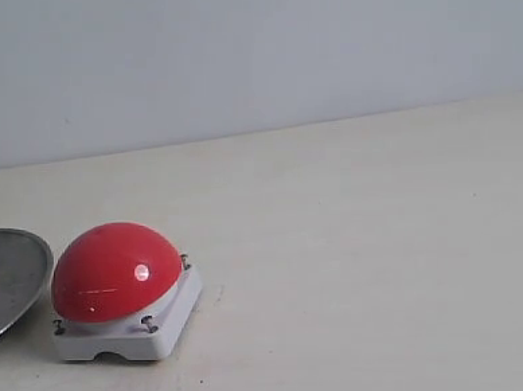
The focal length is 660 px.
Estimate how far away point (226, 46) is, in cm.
66.1
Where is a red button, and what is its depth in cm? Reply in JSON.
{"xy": [120, 265], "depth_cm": 43.6}
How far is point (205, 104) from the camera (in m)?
0.705
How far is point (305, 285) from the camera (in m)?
0.474
